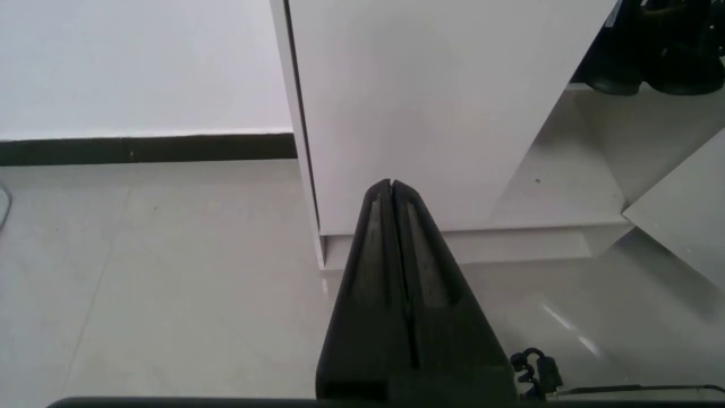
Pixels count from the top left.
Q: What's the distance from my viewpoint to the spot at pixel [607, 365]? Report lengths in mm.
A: 547 mm
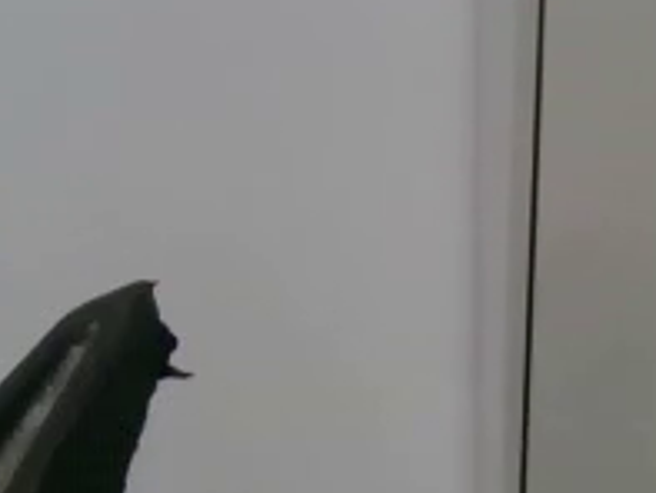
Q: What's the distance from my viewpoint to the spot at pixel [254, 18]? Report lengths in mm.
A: 680 mm
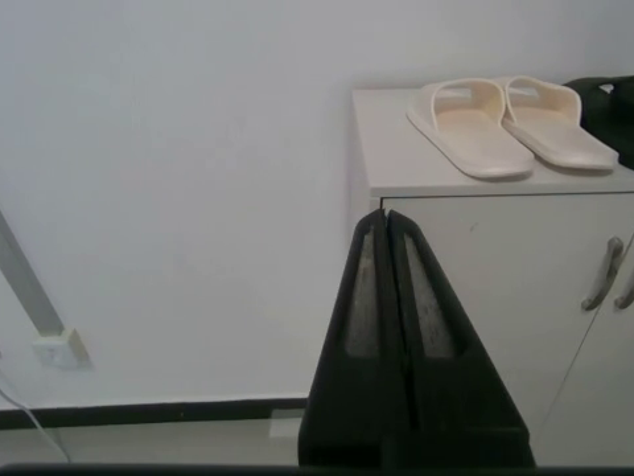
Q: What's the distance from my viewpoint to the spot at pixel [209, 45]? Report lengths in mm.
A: 528 mm
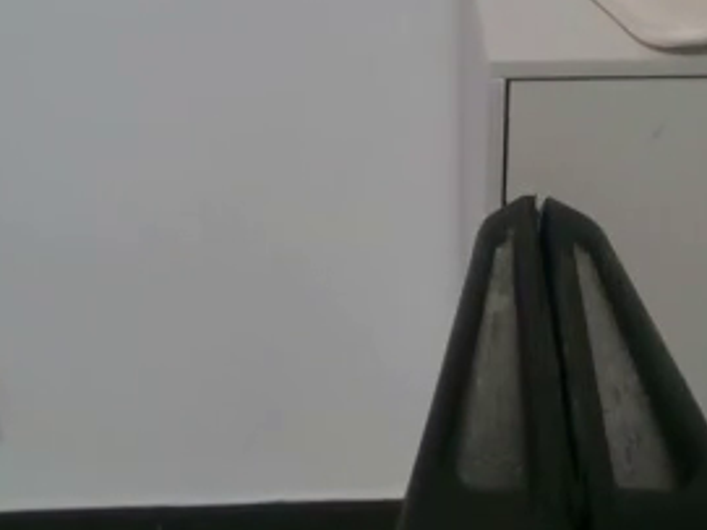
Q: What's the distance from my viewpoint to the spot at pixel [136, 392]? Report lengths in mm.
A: 896 mm
